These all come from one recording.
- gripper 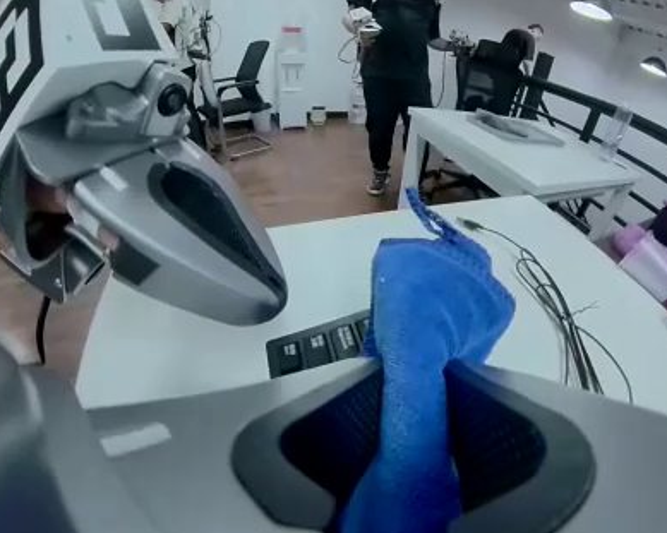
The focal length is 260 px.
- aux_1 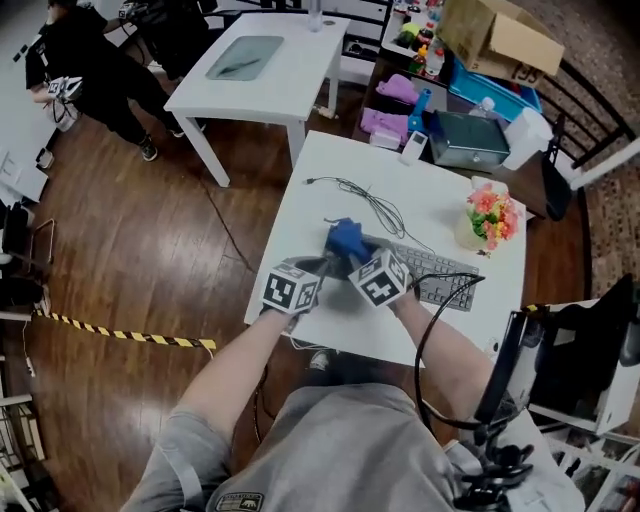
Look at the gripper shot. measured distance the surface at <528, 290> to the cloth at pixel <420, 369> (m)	0.20
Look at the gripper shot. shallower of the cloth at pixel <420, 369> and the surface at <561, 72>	cloth at pixel <420, 369>
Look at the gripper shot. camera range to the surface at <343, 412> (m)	0.07
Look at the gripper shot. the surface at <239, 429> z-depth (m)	0.06
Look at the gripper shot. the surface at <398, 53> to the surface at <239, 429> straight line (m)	1.43
